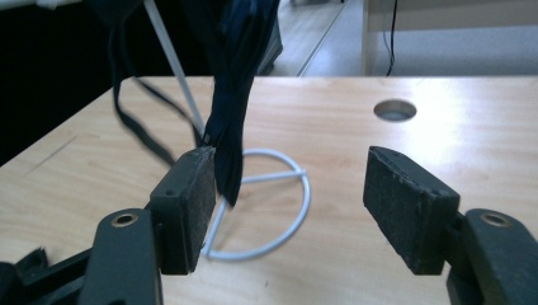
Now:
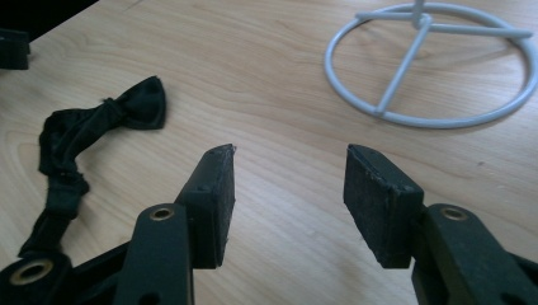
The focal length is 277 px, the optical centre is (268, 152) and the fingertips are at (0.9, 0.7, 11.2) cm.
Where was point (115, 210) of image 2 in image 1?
out of view
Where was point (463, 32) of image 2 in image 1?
[265, 180]
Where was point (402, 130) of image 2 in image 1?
[224, 265]
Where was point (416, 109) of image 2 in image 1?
[234, 244]
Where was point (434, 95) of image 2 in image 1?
[247, 230]
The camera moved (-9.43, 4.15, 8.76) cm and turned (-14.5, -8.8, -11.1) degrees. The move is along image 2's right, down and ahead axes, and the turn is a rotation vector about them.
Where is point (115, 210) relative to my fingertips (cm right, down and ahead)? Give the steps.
Match in image 1: out of view, so can't triangulate
Estimated depth ~ 16.9 cm
Right of the camera = (x - centre x) * depth / focal length = (115 - 268) * 16.9 / 277 = -9.3 cm
Down from the camera = (y - centre y) * depth / focal length = (210 - 152) * 16.9 / 277 = 3.5 cm
Offset = (right, down, depth) - fingertips = (-9.3, 3.5, 16.9) - (0.9, 0.7, 11.2) = (-10.2, 2.8, 5.7) cm
Between the fingers? no
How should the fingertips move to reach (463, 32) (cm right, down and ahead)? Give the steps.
Match in image 1: (265, 180)
Lens distortion: small
Corrected for the turn = (265, 180) rotated by (14.5, 8.8, 11.1) degrees = (309, 113)
Disparity in x = 309 - 463 = -154 px
Pixels from centre = 309 - 268 = 41 px
Depth = (focal length * move right - pixels from centre * move ahead) / disparity = (277 * (-9.43) - 41 * 8.76) / (-154) = (-2612.11 - 359.16) / (-154) = -2971.27 / (-154) = 19.3 cm
Right of the camera ~ 13.8 cm
Down from the camera ~ -8.4 cm
Offset = (right, down, depth) - fingertips = (13.8, -8.4, 19.3) - (0.9, 0.7, 11.2) = (12.9, -9.1, 8.1) cm
Between the fingers? no
